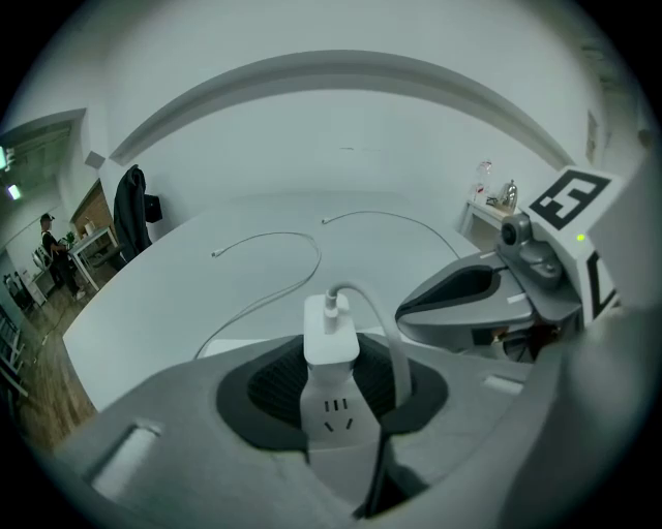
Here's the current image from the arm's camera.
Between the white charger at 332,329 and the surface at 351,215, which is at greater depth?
the surface at 351,215
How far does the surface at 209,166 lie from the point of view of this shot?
84.7 cm
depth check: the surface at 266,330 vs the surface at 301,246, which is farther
the surface at 301,246
